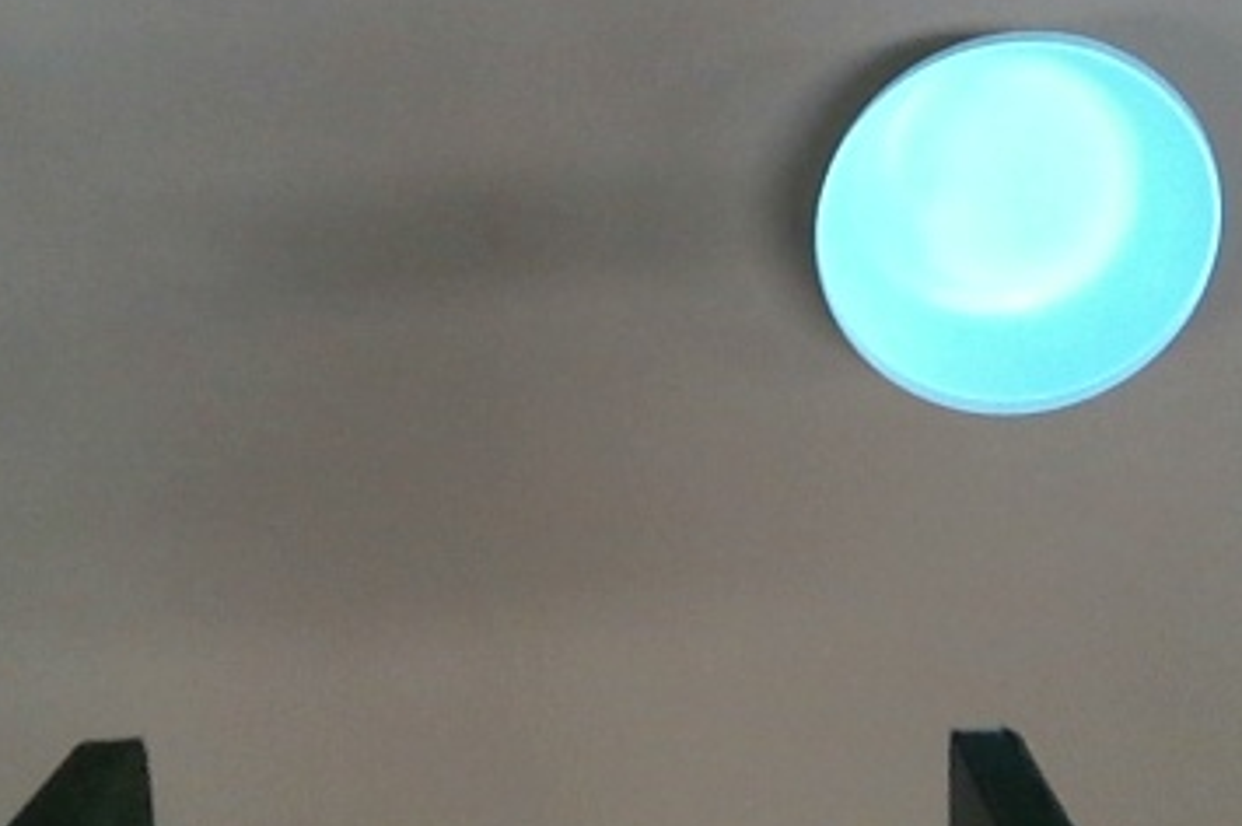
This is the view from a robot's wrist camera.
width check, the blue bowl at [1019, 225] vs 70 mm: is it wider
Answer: yes
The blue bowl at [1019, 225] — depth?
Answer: 44.0 cm
